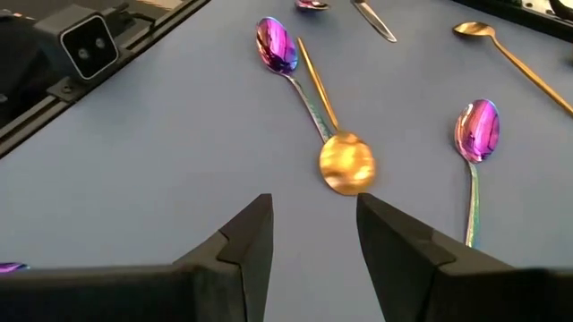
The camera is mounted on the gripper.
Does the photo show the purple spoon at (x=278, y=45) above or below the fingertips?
above
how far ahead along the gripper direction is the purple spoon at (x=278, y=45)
23.1 centimetres
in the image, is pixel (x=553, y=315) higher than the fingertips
no
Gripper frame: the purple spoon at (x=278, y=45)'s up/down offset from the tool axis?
up 6.2 centimetres
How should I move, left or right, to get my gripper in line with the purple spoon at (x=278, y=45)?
left
